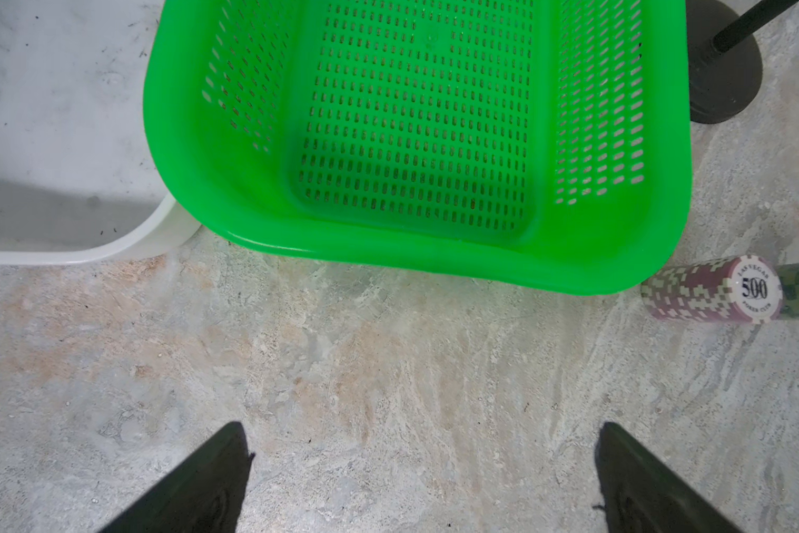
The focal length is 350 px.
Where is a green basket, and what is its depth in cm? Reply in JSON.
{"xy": [419, 251], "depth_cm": 16.2}
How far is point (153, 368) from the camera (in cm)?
22.1
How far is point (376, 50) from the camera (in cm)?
27.5
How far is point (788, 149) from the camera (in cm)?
33.2
